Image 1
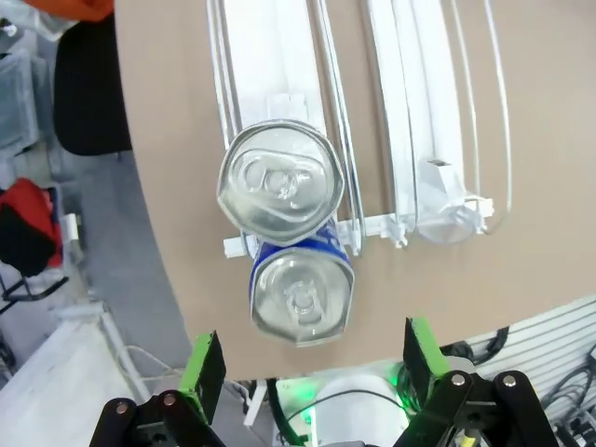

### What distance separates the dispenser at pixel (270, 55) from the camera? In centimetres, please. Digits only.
23.6

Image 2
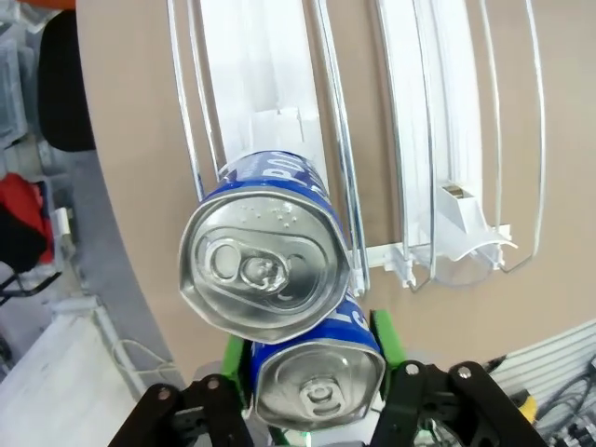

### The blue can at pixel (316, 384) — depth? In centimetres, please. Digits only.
10.4

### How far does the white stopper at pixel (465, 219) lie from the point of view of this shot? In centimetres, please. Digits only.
19.1

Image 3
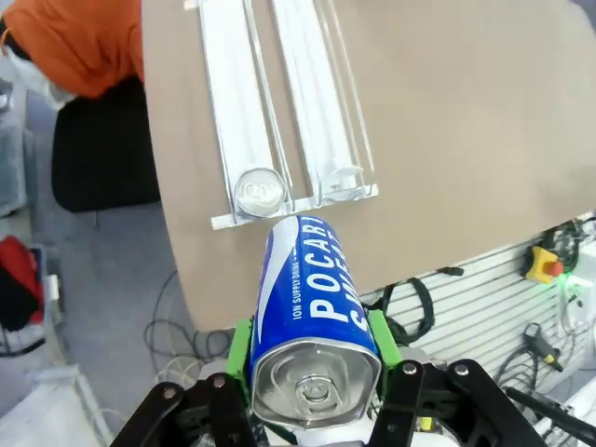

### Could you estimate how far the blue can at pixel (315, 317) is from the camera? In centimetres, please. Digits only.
11.3

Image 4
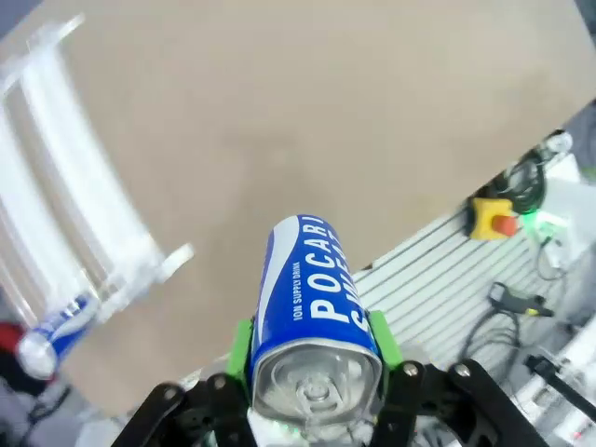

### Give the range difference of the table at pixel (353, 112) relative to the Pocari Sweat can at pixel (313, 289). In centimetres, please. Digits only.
27.7

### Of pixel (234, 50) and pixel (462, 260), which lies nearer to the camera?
pixel (234, 50)

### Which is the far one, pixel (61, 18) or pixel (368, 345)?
pixel (61, 18)

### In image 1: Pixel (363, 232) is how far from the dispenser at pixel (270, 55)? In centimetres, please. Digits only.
16.6

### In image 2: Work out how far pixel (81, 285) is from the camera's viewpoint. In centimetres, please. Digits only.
126.9

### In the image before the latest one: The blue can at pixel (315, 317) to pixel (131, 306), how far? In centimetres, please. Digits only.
142.4

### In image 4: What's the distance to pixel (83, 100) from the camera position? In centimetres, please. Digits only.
34.2

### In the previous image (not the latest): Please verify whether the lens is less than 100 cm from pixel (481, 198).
Yes.

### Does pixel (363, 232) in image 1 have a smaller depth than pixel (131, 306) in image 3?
Yes.

